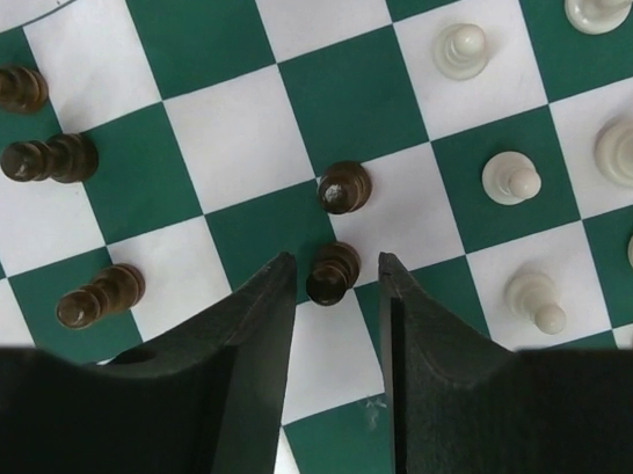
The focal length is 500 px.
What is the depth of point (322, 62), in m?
0.151
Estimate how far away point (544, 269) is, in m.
0.155
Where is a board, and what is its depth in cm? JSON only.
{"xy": [225, 44], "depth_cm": 15.2}
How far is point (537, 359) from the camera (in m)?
0.033
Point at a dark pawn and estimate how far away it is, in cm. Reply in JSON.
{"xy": [62, 158], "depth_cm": 14.6}
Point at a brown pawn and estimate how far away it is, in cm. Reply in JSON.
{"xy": [113, 293], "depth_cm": 15.0}
